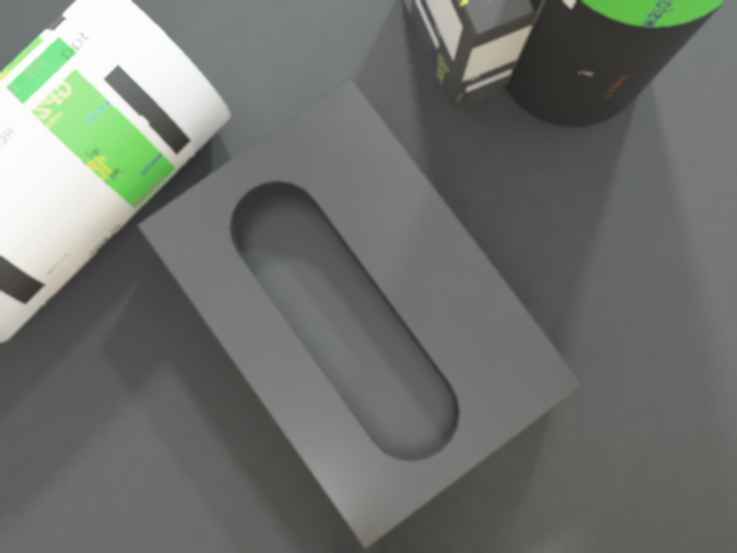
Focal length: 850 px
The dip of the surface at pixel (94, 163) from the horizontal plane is 41°.
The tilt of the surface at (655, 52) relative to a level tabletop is 90°.
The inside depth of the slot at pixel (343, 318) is 1.7 cm.
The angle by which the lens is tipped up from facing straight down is 8°.
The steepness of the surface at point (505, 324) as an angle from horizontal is 0°.
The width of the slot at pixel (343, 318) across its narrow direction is 2.8 cm.
